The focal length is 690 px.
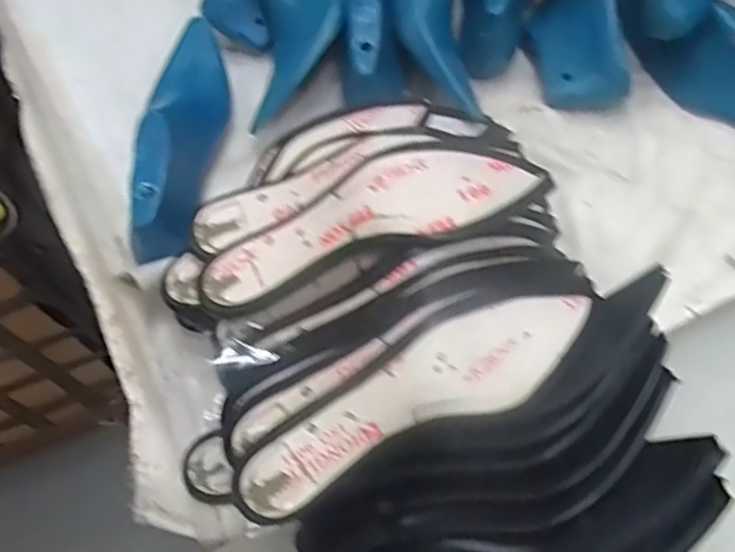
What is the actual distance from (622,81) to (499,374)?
0.332m

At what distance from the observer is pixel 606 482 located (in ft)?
1.323

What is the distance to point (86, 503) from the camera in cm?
139.7

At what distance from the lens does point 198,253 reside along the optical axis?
1.560 ft

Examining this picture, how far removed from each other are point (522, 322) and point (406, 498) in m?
0.124

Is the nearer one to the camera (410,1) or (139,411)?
(139,411)

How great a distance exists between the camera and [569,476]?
0.399 metres

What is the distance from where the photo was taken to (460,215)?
429mm

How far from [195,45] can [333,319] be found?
348mm

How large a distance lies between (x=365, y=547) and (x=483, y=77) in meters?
0.426

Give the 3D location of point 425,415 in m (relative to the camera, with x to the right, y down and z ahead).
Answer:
(0.033, 0.079, 0.386)

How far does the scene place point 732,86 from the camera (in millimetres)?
575

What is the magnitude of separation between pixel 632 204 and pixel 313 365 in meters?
0.316

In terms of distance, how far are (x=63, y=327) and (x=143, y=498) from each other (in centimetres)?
51.4

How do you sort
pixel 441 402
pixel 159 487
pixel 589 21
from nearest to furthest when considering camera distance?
pixel 441 402
pixel 159 487
pixel 589 21

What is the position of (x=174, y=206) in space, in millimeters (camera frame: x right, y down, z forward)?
(-146, -53, 524)

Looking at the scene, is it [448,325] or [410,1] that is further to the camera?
[410,1]

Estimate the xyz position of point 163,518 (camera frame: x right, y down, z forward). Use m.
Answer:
(-0.137, 0.163, 0.463)

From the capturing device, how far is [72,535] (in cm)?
140.8

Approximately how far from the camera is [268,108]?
0.604 meters

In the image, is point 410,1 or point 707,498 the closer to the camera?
point 707,498

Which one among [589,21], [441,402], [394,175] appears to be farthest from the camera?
[589,21]

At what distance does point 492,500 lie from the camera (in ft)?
1.309
